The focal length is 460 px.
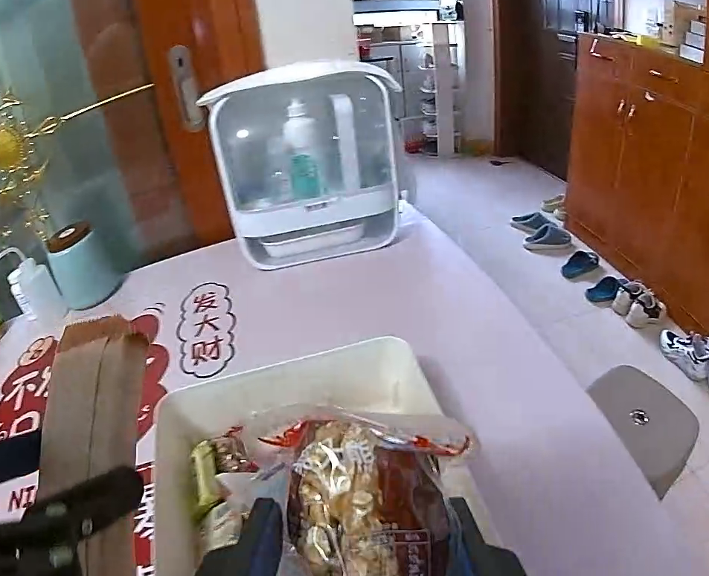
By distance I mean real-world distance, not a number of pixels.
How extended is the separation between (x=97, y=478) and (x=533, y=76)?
11.129 ft

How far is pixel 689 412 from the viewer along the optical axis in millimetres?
758

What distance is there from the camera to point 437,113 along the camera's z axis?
3102 millimetres

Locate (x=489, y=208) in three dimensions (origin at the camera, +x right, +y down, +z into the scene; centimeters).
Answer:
(75.3, -47.3, 248.3)

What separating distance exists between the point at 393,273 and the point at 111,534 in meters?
0.570

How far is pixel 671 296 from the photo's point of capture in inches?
62.29

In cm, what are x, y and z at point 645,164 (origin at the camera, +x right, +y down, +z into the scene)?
(118.4, -58.5, 157.7)

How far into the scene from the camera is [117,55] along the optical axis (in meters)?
0.640

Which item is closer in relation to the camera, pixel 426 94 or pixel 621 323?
pixel 621 323

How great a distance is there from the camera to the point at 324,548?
0.094m

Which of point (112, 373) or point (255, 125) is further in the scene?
point (255, 125)

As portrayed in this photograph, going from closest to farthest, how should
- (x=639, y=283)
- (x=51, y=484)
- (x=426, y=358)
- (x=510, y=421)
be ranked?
(x=51, y=484)
(x=510, y=421)
(x=426, y=358)
(x=639, y=283)

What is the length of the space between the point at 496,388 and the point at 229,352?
335 millimetres

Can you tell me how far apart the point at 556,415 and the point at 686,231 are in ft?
5.007

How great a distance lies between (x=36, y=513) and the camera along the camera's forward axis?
0.099 metres

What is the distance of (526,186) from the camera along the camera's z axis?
2750 millimetres

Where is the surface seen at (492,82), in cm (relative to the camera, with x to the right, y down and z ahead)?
(95.2, -152.1, 294.1)

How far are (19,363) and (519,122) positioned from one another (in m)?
3.376

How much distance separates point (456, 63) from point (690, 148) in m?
2.027

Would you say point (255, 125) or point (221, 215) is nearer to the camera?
point (255, 125)

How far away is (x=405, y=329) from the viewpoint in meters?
0.569

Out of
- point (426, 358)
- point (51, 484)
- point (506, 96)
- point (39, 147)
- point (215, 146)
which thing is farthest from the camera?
point (506, 96)

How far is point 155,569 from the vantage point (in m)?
0.254
